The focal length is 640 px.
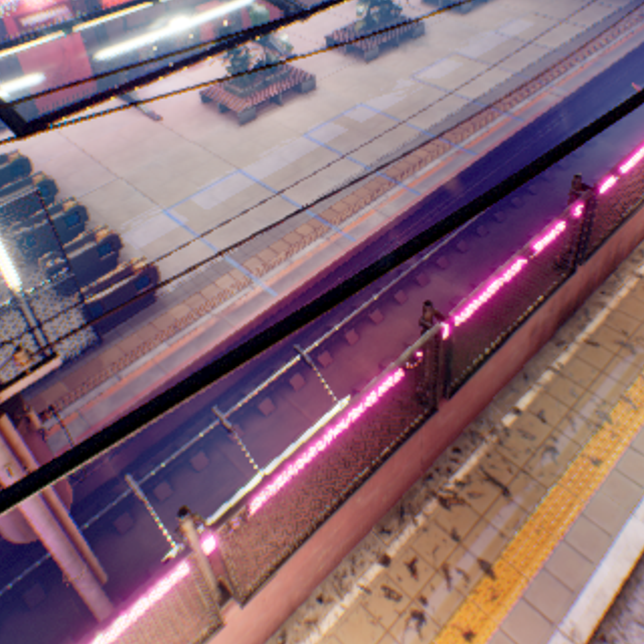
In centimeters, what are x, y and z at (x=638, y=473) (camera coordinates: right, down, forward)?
(328, 149, 692)

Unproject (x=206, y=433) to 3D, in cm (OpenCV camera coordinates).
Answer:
(-272, 247, 1614)

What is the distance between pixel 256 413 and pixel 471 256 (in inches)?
323

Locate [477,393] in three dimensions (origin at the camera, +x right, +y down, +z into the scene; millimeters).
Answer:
(1693, 702, 7135)

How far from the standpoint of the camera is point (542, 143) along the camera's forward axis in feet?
77.2

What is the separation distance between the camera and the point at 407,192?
66.5 ft

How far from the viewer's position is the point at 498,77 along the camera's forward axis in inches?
983

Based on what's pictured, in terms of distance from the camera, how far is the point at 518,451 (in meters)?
7.20

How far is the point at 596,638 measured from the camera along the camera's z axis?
619cm

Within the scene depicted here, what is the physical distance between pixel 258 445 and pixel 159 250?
266 inches

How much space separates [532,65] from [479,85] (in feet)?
9.80

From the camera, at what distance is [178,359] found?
16428mm

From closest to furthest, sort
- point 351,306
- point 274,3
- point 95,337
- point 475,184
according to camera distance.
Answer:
point 274,3 → point 95,337 → point 351,306 → point 475,184

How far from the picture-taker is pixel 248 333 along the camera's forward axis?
17.4m

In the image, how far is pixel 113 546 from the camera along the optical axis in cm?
1480

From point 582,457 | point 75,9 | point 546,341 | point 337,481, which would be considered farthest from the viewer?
point 75,9

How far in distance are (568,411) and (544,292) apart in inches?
55.2

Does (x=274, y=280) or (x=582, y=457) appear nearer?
(x=582, y=457)

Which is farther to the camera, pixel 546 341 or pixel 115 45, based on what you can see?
pixel 115 45

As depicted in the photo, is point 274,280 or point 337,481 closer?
point 337,481

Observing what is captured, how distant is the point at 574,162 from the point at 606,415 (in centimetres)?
1795

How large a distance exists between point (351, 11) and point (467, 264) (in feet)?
60.2

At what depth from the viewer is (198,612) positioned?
4940 millimetres
